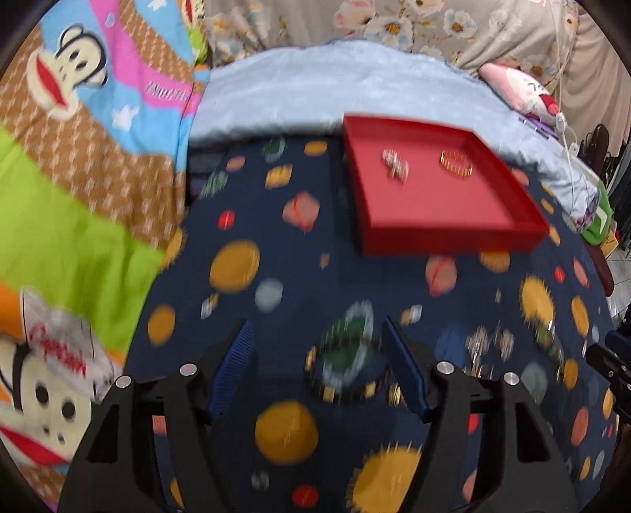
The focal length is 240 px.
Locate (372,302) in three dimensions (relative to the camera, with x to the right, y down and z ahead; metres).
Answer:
(0.049, 0.040, 0.203)

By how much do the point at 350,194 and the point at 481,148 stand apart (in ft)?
0.857

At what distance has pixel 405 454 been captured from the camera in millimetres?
127

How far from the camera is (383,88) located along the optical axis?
0.461 metres

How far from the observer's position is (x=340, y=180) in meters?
0.301

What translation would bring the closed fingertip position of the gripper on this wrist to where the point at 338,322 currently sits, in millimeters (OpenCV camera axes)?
(19, 19, 63)

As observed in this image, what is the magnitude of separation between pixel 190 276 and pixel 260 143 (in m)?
0.261

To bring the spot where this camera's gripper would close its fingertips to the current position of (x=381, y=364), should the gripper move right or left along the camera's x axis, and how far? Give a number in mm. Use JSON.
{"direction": "right", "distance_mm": 52}

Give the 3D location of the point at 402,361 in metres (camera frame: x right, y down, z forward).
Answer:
(0.035, 0.042, 0.086)

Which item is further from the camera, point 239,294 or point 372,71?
point 372,71

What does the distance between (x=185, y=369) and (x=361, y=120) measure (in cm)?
38.2

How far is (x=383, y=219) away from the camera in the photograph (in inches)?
10.12

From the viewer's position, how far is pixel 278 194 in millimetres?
289

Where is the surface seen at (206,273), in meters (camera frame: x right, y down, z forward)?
(-0.108, 0.017, 0.224)

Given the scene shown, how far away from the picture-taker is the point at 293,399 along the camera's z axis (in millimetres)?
158

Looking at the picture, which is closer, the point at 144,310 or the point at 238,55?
the point at 144,310

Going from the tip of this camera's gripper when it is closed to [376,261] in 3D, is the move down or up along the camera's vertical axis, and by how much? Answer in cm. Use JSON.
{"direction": "up", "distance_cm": 3.0}

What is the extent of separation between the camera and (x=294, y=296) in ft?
0.684

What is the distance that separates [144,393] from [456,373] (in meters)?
0.111

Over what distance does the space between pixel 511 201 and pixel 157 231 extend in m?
0.500

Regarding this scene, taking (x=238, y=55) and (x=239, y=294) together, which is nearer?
(x=239, y=294)

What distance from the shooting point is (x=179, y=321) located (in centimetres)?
19.3

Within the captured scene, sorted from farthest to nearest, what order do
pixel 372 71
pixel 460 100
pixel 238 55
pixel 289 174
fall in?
1. pixel 238 55
2. pixel 372 71
3. pixel 460 100
4. pixel 289 174

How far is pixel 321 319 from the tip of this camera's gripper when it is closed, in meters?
0.068

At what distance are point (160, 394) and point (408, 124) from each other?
0.428m

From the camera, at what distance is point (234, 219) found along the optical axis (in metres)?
0.267

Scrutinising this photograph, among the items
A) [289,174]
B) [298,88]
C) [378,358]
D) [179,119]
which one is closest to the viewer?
[378,358]
